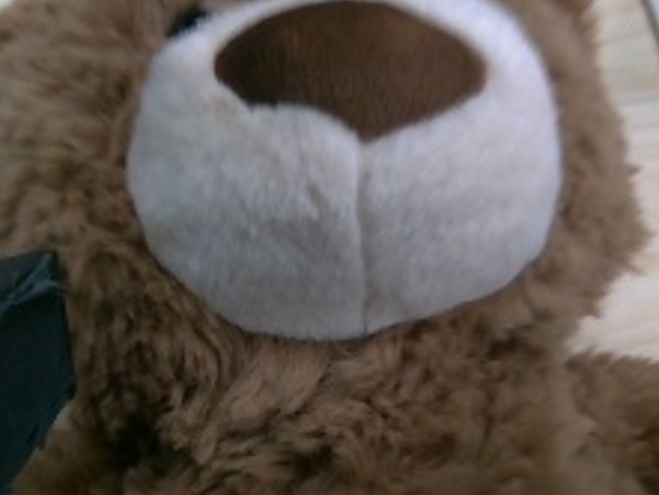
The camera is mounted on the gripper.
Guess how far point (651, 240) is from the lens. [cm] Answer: 23.0 centimetres.
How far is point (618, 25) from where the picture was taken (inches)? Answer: 10.4 inches.
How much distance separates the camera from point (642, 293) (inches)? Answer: 8.7 inches.
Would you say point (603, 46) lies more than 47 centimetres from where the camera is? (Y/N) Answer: N.
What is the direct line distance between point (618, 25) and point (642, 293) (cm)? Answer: 11.5 centimetres.
